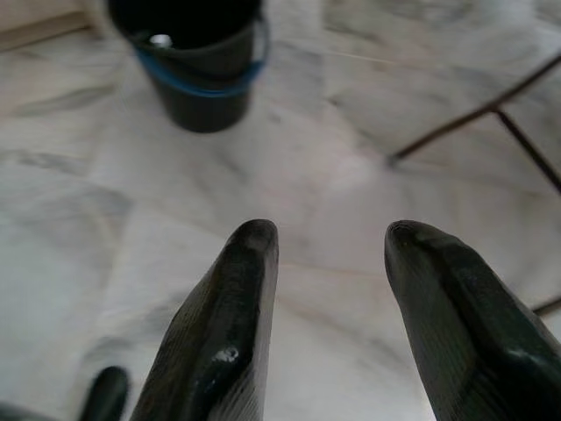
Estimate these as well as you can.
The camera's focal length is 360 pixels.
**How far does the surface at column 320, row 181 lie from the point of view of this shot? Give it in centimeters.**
85.7 cm

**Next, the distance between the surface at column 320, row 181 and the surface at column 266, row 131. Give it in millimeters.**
193 mm

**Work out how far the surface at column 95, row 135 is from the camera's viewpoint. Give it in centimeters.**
87.3 cm

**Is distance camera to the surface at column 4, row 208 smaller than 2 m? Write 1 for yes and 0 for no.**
1

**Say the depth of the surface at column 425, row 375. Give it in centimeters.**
7.7 cm

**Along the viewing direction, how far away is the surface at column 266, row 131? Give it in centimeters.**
90.2 cm

